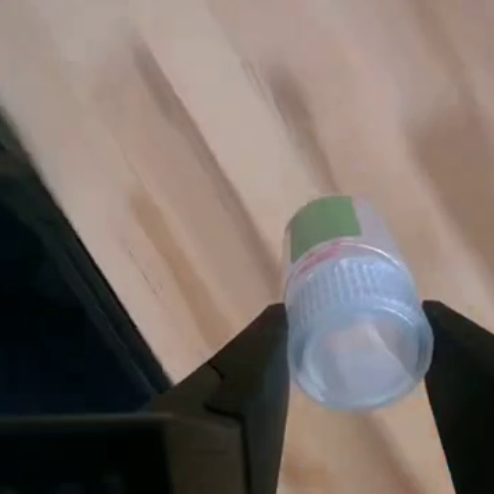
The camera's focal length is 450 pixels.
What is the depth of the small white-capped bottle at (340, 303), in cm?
9.5
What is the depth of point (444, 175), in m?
0.233
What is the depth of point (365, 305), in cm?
8.8
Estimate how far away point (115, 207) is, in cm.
25.8
